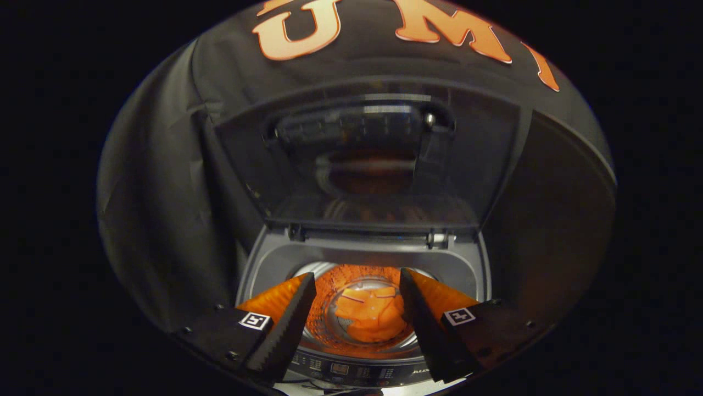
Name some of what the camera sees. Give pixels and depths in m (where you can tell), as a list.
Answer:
- metal drum [324, 325]
- top-loading washing machine [472, 270]: 0.207 m
- orange garment [370, 316]

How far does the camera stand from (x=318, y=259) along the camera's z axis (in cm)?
34.7

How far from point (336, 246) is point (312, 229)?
6.4 centimetres

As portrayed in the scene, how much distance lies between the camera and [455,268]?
0.792 feet

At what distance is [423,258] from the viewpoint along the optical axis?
0.915ft

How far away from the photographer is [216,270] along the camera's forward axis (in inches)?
19.48

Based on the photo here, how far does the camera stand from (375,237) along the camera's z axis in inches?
11.78

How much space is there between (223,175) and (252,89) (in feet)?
1.355

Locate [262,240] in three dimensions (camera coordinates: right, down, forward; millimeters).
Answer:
(-207, 100, 343)

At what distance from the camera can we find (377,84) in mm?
138

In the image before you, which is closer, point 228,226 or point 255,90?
point 255,90

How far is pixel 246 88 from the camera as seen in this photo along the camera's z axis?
1.425ft

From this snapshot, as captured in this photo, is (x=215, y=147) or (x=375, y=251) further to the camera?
(x=215, y=147)

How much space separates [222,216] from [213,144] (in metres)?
0.339

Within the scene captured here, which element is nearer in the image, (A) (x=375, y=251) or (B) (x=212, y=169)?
(A) (x=375, y=251)

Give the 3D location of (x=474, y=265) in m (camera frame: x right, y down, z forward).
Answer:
(0.195, 0.124, 0.225)

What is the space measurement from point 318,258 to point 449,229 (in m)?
0.260

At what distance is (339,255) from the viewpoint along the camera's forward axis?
0.316 metres
